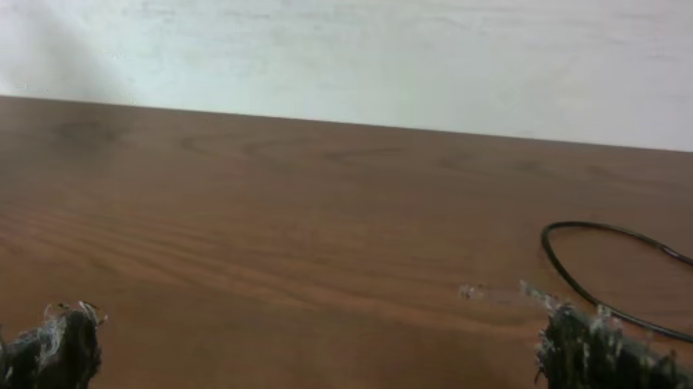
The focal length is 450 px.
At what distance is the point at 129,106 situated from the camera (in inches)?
26.72

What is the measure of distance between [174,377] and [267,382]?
2.36 inches

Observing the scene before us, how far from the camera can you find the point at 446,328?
32.3 cm

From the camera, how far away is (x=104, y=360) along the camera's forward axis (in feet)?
0.939

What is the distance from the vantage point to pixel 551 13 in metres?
0.526

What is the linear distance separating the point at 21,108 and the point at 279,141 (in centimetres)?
44.2

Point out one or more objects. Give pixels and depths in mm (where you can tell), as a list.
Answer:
- white wall [355,17]: 561 mm
- black cord [637,320]

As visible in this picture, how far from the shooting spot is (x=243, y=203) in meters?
0.452

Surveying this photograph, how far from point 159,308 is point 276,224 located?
136 mm

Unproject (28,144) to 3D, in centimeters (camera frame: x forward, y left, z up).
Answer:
(56.1, 42.5, 6.7)

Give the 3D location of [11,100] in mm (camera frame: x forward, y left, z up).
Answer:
(702, 562, 159)

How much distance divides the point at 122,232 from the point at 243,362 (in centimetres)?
19.7

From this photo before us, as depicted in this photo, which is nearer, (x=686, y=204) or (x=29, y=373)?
(x=29, y=373)

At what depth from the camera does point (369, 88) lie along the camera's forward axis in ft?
1.985

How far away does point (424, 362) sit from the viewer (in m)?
0.298

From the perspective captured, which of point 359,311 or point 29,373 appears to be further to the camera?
point 359,311

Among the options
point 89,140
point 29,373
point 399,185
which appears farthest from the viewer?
point 89,140

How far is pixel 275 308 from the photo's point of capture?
33.3 centimetres
